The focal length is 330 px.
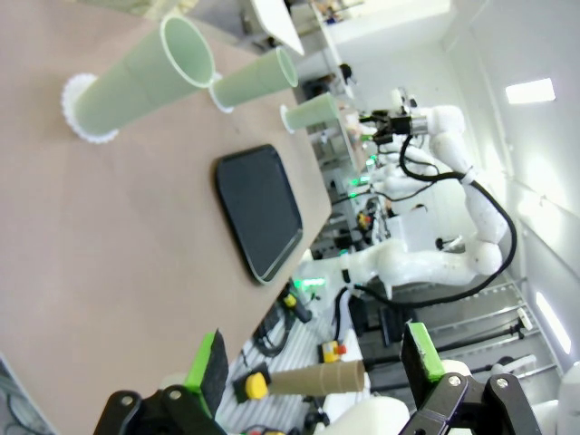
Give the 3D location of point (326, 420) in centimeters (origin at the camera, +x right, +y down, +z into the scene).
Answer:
(12.1, 65.2, 96.1)

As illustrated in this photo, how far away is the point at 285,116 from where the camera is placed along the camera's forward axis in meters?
1.048

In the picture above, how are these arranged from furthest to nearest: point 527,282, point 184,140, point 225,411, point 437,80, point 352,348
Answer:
point 437,80 > point 527,282 > point 352,348 > point 225,411 > point 184,140

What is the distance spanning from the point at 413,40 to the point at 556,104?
2440 millimetres

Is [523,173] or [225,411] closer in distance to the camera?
[225,411]

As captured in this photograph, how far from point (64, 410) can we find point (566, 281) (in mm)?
4236

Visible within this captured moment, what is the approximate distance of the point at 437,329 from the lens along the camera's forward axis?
13.228 ft

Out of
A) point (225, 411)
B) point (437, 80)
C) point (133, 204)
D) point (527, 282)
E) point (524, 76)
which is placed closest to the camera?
point (133, 204)

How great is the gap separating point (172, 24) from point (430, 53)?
5.254 metres

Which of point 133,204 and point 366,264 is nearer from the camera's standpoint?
point 133,204

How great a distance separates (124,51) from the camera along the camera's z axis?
0.414 meters

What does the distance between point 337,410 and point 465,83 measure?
4.748 metres

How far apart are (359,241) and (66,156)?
255.7cm

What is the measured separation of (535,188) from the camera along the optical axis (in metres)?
3.134

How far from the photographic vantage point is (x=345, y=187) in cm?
259.9

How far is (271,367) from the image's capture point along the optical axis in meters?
0.866

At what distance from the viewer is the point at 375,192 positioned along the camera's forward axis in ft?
8.262

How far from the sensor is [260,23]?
116.0 centimetres

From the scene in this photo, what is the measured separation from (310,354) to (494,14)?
12.242 feet

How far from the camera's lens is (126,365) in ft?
1.032

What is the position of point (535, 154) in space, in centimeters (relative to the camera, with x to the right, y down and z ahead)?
(273.9, -76.8, 293.2)

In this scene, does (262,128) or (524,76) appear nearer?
(262,128)

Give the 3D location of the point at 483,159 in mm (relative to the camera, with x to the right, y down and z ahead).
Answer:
(2983, -976, 4456)
